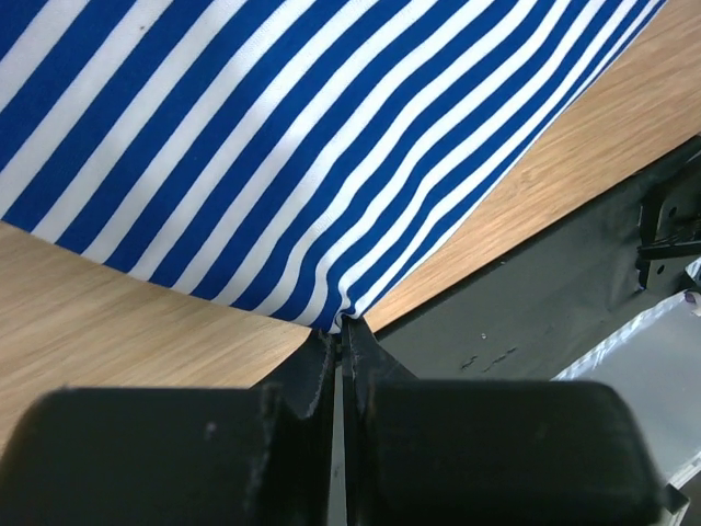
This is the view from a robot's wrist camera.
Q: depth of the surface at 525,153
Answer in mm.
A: 170 millimeters
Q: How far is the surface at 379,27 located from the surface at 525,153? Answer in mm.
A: 87 millimeters
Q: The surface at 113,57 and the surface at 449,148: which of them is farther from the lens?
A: the surface at 449,148
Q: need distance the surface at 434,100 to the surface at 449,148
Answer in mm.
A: 18 millimeters
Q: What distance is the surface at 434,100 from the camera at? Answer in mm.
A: 129 millimeters
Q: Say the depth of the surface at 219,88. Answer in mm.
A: 101 millimeters
